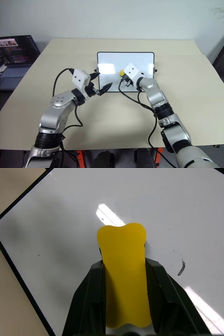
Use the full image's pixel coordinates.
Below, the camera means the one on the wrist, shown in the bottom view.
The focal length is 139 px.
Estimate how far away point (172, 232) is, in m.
0.116
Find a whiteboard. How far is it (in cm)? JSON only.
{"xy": [69, 220], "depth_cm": 13.5}
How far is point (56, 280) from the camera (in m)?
0.125
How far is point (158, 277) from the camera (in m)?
0.073
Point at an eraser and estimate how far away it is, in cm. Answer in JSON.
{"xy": [124, 273], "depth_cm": 8.9}
